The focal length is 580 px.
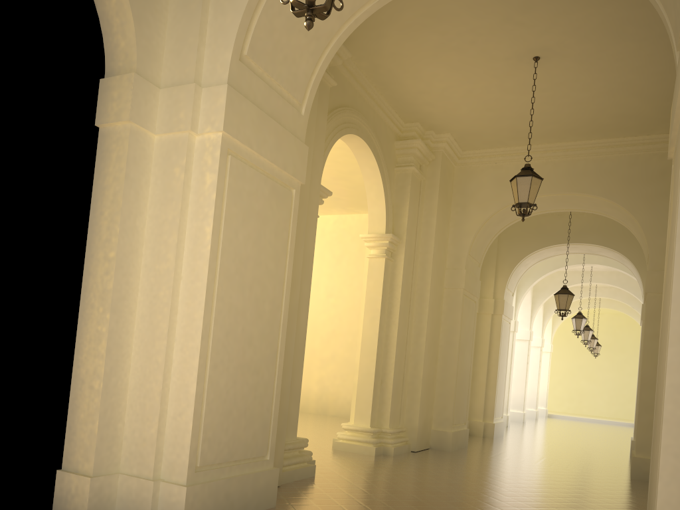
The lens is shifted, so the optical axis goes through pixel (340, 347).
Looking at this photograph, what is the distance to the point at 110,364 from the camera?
5147 mm

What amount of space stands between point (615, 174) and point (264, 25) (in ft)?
28.7

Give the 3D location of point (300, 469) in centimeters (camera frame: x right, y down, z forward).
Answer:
(-54, 167, 796)

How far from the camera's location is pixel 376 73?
387 inches

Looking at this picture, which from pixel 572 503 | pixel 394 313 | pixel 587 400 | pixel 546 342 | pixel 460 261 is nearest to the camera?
pixel 572 503

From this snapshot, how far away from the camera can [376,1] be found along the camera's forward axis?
609 cm

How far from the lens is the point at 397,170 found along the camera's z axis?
11.7 metres

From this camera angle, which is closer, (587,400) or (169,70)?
(169,70)

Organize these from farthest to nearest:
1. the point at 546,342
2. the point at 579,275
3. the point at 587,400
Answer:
the point at 587,400, the point at 546,342, the point at 579,275

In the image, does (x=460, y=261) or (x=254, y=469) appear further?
(x=460, y=261)

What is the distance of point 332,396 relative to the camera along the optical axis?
751 inches

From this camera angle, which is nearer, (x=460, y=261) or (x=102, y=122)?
(x=102, y=122)

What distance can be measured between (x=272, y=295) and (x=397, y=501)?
9.89 ft

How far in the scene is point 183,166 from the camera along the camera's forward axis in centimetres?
525

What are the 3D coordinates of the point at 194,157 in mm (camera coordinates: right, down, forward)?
(-1338, -1750, 5336)

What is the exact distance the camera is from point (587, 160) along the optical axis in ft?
38.9

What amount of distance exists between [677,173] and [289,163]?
3682 mm

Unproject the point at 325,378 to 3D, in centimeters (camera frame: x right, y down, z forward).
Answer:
(-49, 103, 1923)

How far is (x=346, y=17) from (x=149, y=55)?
6.96 feet

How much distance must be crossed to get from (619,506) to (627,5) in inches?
264

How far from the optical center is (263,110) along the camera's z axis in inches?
226

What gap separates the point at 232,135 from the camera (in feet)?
17.3

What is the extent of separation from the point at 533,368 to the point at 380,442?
64.0ft
